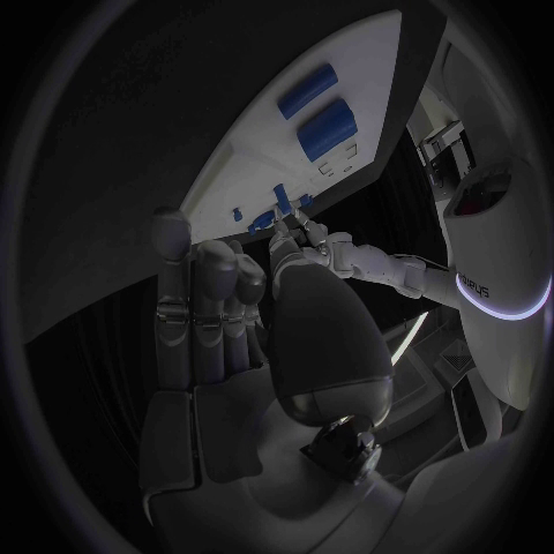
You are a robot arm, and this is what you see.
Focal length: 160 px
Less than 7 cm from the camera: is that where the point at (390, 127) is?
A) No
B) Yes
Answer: A) No
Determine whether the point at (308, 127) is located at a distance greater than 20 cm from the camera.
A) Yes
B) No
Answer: B) No
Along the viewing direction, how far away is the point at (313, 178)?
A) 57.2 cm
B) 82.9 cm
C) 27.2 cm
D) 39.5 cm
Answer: C) 27.2 cm
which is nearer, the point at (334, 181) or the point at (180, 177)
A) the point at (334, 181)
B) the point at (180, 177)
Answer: B) the point at (180, 177)
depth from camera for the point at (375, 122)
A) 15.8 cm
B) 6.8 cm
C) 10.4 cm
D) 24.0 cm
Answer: A) 15.8 cm
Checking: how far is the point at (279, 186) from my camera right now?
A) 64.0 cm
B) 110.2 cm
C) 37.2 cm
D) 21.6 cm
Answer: D) 21.6 cm
